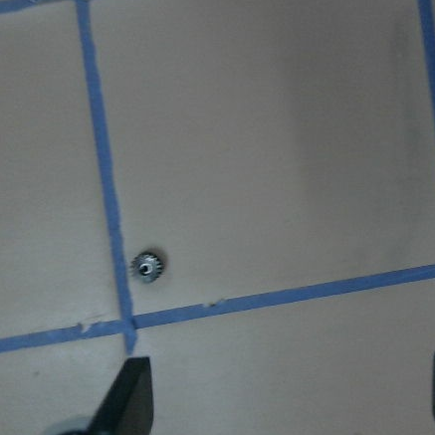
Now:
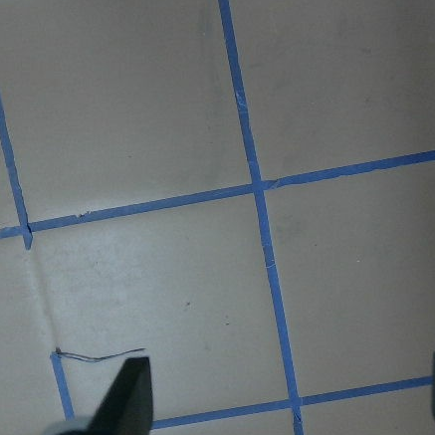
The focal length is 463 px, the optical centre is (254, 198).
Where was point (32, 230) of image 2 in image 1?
[138, 326]
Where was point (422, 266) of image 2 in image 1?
out of view
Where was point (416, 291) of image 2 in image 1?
out of view
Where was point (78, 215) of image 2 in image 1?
[206, 304]
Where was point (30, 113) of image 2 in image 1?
[148, 159]
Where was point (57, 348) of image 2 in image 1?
out of view
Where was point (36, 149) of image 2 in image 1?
[153, 209]
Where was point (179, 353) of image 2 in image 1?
out of view
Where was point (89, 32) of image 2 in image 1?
[238, 49]
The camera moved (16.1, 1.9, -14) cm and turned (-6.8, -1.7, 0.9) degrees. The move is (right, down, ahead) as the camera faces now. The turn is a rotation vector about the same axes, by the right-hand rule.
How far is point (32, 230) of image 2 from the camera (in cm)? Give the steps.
Match in image 1: (138, 326)
Lens distortion: small
Corrected for the turn = (138, 326) rotated by (6.8, 1.7, -0.9) degrees = (157, 269)
Shift in x = 157 - 32 = 125 px
Pixels from centre = 157 - 254 = -97 px
Depth = (focal length * move right - pixels from centre * move ahead) / shift = (463 * 16.1 - (-97) * (-14)) / 125 = (7454.3 - 1358) / 125 = 6096.3 / 125 = 48.8 cm
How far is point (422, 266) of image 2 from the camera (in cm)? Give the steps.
Match in image 1: out of view, so can't triangulate
Depth ~ 48.6 cm
